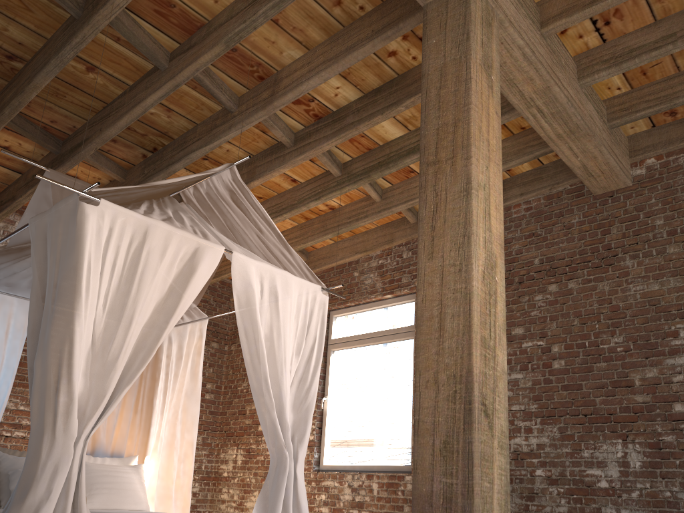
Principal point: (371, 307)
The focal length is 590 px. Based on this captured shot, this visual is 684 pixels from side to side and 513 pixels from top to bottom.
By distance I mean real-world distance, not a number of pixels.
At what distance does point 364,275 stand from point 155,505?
10.1ft

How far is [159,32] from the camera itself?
3864mm

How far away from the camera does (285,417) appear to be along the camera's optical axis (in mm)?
3734

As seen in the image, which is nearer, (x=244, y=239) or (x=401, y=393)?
(x=244, y=239)

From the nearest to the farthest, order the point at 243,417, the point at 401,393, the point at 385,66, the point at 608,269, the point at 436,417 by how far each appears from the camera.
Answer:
the point at 436,417 → the point at 385,66 → the point at 608,269 → the point at 401,393 → the point at 243,417

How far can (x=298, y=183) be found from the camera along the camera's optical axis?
5.65m

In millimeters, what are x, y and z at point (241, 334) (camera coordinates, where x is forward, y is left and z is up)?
(3657, 805, -167)

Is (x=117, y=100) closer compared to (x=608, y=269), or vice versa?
(x=117, y=100)

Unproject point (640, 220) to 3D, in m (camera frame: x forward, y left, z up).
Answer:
(4.70, -2.15, 0.70)

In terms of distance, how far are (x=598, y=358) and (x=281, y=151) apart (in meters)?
3.08

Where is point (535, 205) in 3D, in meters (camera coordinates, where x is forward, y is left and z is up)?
(5.35, -1.49, 0.93)

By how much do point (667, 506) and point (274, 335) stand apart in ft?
9.64

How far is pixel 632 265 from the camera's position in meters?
4.65

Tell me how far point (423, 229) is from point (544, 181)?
3.06 meters

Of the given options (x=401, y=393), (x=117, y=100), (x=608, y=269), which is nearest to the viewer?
(x=117, y=100)

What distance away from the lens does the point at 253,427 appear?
23.1 feet

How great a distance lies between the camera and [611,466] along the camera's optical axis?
14.3 feet

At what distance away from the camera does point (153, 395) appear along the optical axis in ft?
18.0

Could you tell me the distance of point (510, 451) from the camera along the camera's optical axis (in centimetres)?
491

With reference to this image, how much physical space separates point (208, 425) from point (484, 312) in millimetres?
5735

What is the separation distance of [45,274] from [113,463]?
8.14ft

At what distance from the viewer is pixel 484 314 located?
243cm
